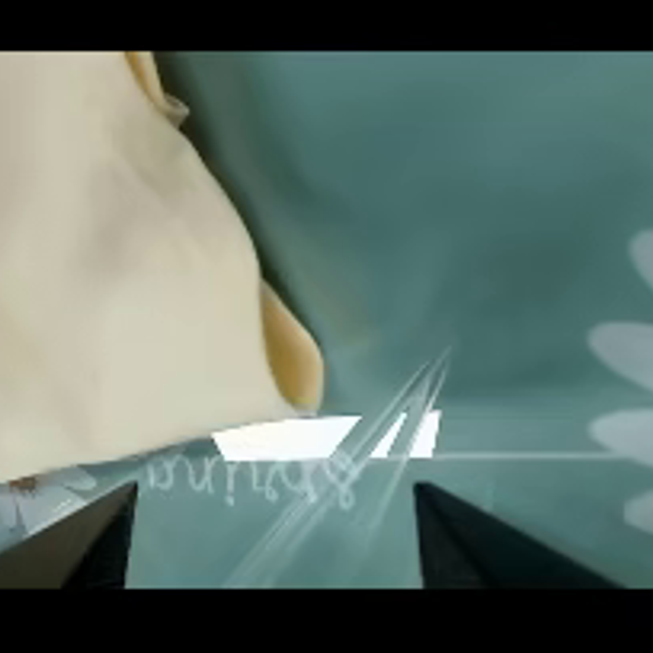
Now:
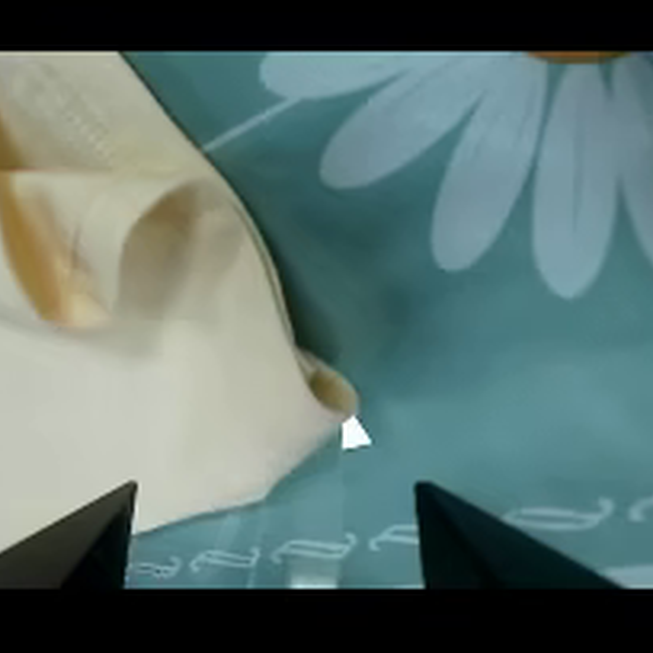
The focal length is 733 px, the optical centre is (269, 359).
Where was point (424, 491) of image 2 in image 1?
on the gripper
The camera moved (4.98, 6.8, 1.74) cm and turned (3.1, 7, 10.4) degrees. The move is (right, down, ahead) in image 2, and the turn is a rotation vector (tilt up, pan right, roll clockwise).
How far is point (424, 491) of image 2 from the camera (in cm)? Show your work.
Same point in image 1: it moves with the camera, so can't triangulate
Estimated depth ≈ 19.0 cm
